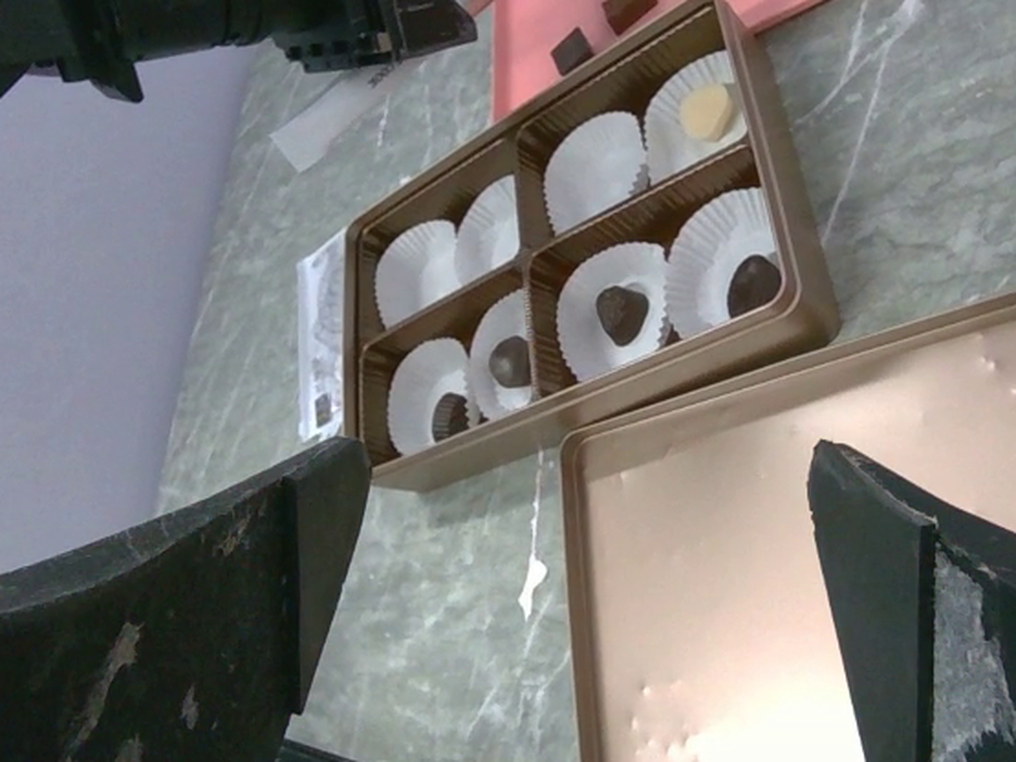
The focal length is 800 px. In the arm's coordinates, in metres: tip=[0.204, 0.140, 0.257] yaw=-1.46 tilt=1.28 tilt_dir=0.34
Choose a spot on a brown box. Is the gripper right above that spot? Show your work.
Brown box: at (616, 83)
Going straight down, the gripper lands at: (961, 556)
Offset right in the image ≈ -0.153 m
Offset up in the image ≈ 0.287 m
Image right, in the arm's axes = (cos(yaw), sin(yaw)) = (cos(-1.46), sin(-1.46)) = (0.111, -0.994)
Image up, in the arm's axes = (-sin(yaw), cos(yaw)) = (0.994, 0.111)
Move = offset right * image right + offset up * image up = -0.153 * (0.111, -0.994) + 0.287 * (0.994, 0.111) = (0.268, 0.184) m
New position = tip + move = (0.204, 0.140) + (0.268, 0.184) = (0.472, 0.324) m
Distance to move = sqrt(0.268^2 + 0.184^2) = 0.325 m
Lined up (within 0.02 m)? 0.325 >= 0.02, so no
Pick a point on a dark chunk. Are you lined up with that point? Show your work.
Dark chunk: at (755, 279)
Going straight down, the gripper lands at: (961, 556)
Offset right in the image ≈ -0.078 m
Offset up in the image ≈ 0.141 m
Image right, in the arm's axes = (cos(yaw), sin(yaw)) = (cos(-1.46), sin(-1.46)) = (0.111, -0.994)
Image up, in the arm's axes = (-sin(yaw), cos(yaw)) = (0.994, 0.111)
Move = offset right * image right + offset up * image up = -0.078 * (0.111, -0.994) + 0.141 * (0.994, 0.111) = (0.131, 0.093) m
New position = tip + move = (0.204, 0.140) + (0.131, 0.093) = (0.335, 0.233) m
Distance to move = sqrt(0.131^2 + 0.093^2) = 0.161 m
Lined up (within 0.02 m)? 0.161 >= 0.02, so no
